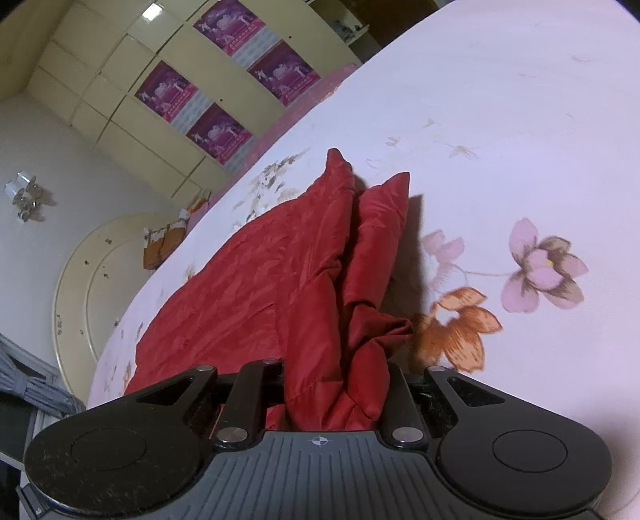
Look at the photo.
(1) Please tell me the depth of pixel [478, 329] as seen from the camera. I need it in mm.
Solution: Around 138 mm
(2) Give the pixel coordinates of the pale pink flowered bedsheet.
Solution: [520, 141]
(3) is there a round cream board here
Solution: Yep
(4) distance camera pixel [177, 194]
I need it in mm.
Solution: Around 2410 mm
